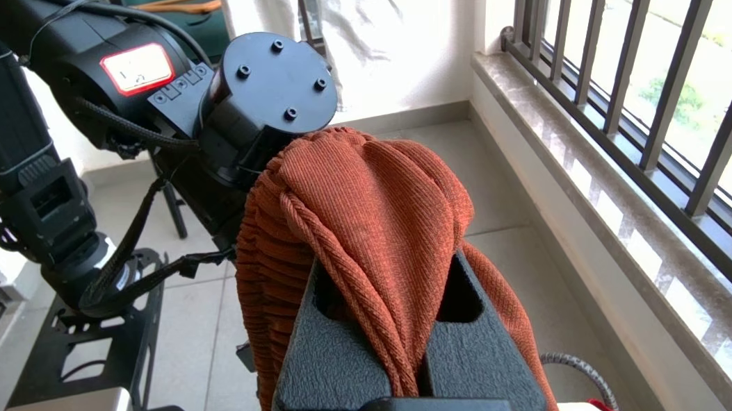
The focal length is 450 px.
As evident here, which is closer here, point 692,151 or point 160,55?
point 160,55

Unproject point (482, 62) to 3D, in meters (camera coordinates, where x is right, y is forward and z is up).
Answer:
(0.344, 1.351, 0.428)

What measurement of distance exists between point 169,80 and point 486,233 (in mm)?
1072

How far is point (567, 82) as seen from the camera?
110.7 centimetres

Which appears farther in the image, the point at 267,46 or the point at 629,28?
the point at 629,28

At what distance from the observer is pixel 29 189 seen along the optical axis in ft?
1.373

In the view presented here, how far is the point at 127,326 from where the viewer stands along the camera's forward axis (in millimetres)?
555

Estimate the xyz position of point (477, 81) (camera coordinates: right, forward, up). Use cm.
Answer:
(35.5, 144.6, 39.6)

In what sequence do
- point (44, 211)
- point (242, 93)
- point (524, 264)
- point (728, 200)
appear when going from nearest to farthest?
point (242, 93), point (44, 211), point (728, 200), point (524, 264)

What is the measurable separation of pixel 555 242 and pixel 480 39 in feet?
2.127

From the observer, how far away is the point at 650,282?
0.719 m

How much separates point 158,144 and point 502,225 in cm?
110.3

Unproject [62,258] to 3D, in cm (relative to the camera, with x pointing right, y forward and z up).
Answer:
(-35.7, 50.8, -6.3)

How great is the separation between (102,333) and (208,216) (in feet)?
1.359

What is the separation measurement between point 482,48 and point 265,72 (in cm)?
127.5

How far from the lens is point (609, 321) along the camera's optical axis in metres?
0.890

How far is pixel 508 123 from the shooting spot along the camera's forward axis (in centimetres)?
125.1

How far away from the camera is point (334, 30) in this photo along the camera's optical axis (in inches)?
35.76

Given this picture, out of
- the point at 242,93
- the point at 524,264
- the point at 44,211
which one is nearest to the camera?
the point at 242,93

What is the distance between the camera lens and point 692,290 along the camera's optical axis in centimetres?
69.5

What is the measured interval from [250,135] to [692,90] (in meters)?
0.842

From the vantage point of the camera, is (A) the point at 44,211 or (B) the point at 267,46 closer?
(B) the point at 267,46

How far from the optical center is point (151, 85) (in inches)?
9.59
